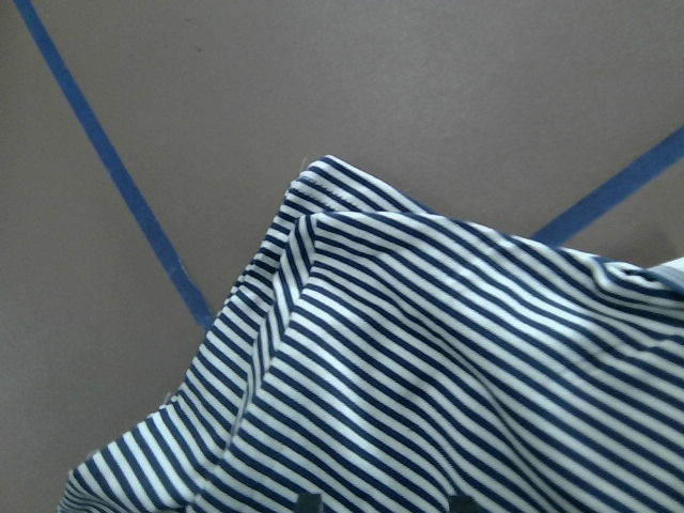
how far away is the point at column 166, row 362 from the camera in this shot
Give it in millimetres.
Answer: 236 mm
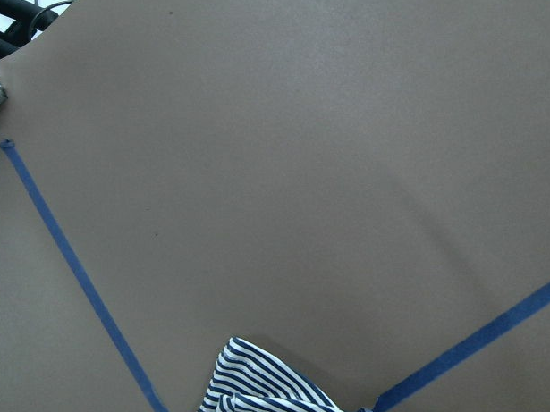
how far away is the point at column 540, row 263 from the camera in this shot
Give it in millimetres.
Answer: 248 mm
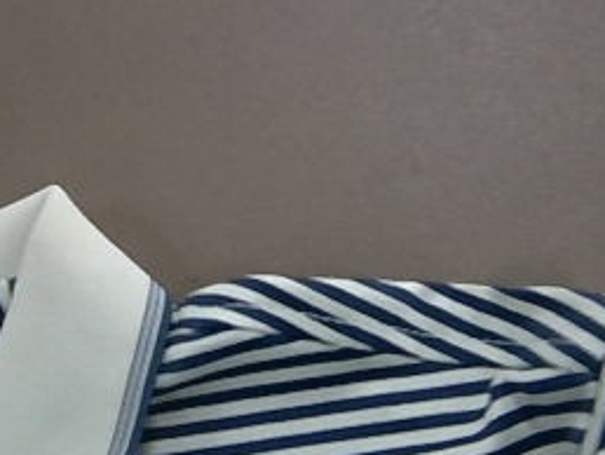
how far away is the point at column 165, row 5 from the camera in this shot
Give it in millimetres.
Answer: 294 mm
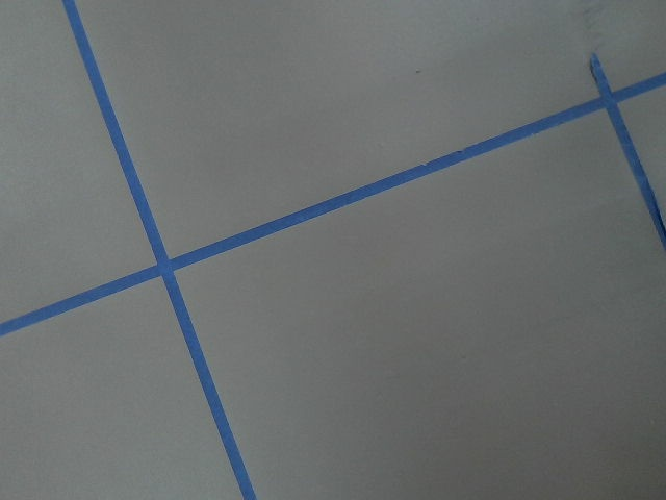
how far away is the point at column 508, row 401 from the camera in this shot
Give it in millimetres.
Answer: 405 mm
